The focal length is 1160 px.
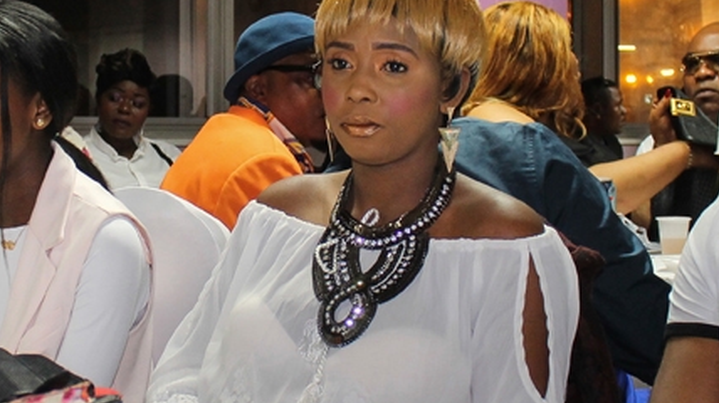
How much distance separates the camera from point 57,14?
6032 mm

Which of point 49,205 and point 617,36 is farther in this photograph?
point 617,36

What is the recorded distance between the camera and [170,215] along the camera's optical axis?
203 centimetres

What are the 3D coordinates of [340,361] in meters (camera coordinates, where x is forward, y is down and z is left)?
(1.66, 0.23, 0.03)

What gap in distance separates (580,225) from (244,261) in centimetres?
68

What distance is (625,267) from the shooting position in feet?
7.29

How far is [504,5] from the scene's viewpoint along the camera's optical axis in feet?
9.20

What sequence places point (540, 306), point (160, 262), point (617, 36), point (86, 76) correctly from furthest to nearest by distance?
point (617, 36) > point (86, 76) > point (160, 262) > point (540, 306)

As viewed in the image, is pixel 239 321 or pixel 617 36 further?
pixel 617 36

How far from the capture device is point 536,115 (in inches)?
107

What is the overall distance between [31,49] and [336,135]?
608mm

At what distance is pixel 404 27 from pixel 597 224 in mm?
652

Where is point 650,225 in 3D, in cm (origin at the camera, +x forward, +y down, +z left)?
(459, 9, -110)

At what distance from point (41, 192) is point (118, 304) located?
255 mm

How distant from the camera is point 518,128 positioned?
225 cm

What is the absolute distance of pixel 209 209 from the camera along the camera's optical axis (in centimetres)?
263

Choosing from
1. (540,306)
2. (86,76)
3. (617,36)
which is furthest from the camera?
(617,36)

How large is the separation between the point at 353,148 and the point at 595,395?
490mm

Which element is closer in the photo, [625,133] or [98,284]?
[98,284]

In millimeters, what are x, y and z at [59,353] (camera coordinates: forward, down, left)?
(1765, 235, 462)

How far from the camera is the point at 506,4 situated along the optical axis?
2798 mm

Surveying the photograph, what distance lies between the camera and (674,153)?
3691mm

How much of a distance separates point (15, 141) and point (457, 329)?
85 centimetres
